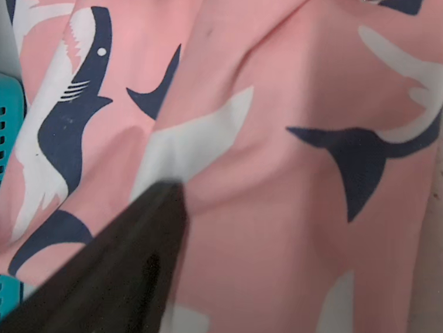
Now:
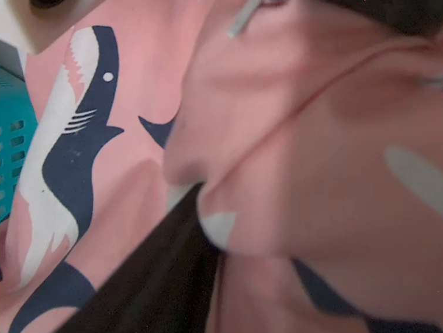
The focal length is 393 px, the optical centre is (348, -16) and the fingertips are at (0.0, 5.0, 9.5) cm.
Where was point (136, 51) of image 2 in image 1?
[127, 30]
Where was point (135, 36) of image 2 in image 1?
[127, 17]
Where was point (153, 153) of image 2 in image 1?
[138, 120]
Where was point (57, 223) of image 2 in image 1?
[48, 184]
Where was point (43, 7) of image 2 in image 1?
out of view
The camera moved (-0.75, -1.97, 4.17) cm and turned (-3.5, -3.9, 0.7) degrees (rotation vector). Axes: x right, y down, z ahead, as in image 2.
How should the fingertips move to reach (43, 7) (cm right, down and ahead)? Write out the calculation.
Same point in image 1: out of view, so can't triangulate
Depth: about 9.8 cm
Right of the camera = (x - centre x) * depth / focal length = (43 - 348) * 9.8 / 393 = -7.6 cm
Down from the camera = (y - centre y) * depth / focal length = (7 - (-16)) * 9.8 / 393 = 0.6 cm
Offset = (right, down, depth) - fingertips = (-7.6, 0.6, 9.8) - (0.0, 5.0, 9.5) = (-7.6, -4.4, 0.3) cm
Is that point where the fingertips would close? no
